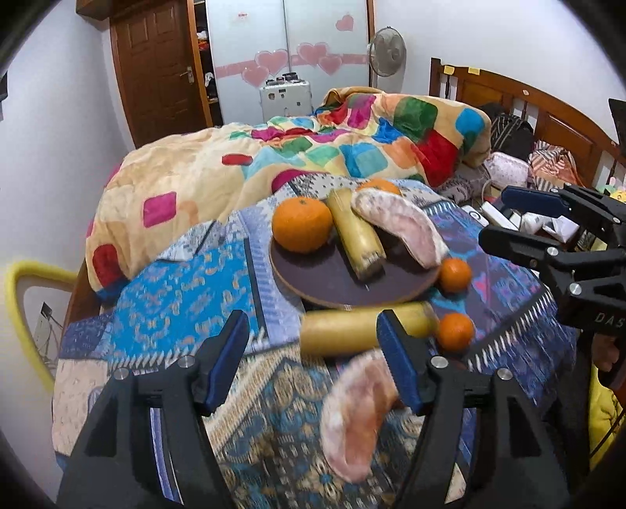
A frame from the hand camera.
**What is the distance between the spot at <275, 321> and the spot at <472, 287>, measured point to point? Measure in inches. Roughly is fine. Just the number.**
8

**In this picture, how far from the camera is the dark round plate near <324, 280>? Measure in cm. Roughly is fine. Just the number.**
24

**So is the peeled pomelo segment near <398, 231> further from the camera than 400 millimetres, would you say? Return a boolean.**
False

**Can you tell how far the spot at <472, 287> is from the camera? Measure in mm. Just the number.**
218

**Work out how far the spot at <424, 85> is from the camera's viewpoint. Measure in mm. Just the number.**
1329

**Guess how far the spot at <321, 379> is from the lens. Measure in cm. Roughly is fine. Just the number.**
17

